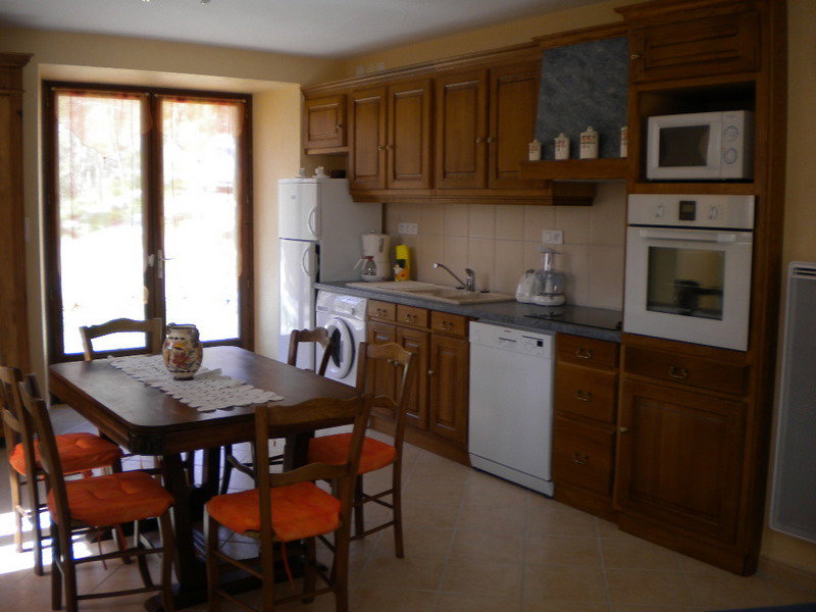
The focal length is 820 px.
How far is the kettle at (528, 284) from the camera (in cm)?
456.5
